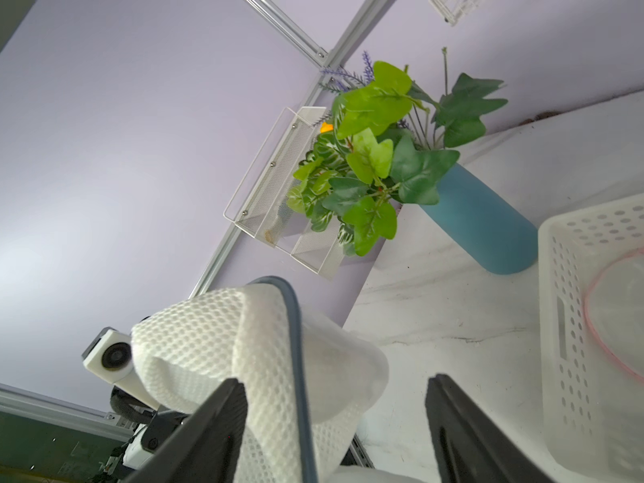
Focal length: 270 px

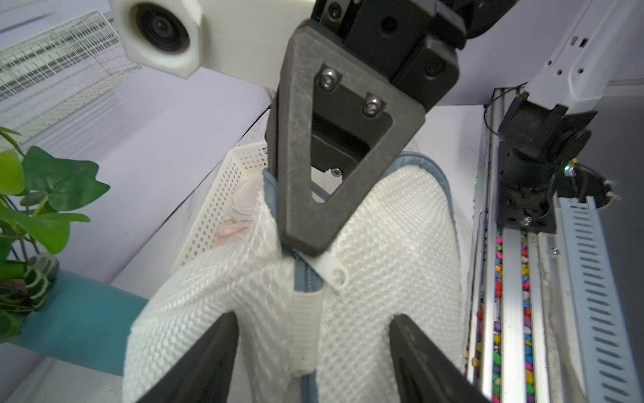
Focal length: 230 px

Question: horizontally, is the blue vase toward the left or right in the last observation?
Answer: Left.

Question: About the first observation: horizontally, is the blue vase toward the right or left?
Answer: Right.

